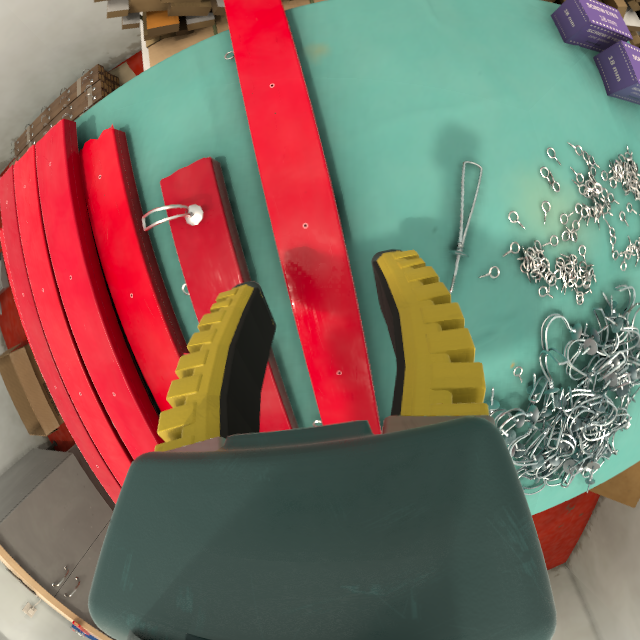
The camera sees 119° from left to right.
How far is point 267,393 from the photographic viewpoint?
22.4 centimetres

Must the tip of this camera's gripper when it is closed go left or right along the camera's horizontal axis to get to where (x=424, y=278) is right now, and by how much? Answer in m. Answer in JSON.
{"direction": "right", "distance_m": 0.036}

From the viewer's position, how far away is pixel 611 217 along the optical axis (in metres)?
0.17

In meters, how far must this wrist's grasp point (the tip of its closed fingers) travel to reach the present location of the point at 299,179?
0.09

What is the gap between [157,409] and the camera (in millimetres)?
265

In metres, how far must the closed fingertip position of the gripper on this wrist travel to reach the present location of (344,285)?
0.06

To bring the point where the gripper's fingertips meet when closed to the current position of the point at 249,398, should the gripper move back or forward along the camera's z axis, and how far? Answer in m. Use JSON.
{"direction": "back", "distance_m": 0.037}

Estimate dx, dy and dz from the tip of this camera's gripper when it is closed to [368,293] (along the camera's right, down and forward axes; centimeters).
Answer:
(3.4, -0.9, 7.5)

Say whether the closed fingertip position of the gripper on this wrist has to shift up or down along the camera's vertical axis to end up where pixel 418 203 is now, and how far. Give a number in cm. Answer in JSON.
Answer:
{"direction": "up", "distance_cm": 7.0}

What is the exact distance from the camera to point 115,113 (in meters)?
0.19

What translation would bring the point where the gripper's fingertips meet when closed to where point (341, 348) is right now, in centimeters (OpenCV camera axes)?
(1.4, 2.9, 6.8)

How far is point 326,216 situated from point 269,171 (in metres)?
0.05

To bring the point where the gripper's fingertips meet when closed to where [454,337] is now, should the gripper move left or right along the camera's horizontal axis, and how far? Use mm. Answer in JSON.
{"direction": "right", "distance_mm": 35}

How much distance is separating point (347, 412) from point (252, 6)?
0.32 m

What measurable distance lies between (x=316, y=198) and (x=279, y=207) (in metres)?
0.02

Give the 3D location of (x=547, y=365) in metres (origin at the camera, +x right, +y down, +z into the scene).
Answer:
(0.197, 0.039, 0.215)

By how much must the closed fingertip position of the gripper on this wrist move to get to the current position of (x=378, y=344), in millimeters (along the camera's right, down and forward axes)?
(43, 28, 84)

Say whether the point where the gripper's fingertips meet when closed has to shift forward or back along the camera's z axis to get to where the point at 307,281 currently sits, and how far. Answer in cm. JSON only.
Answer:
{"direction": "forward", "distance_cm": 5.8}

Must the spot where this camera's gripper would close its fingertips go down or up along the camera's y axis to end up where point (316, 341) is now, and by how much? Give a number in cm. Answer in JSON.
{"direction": "down", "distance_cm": 2.4}

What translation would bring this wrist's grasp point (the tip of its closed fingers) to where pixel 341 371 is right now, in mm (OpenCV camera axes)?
(15, 46, 73)
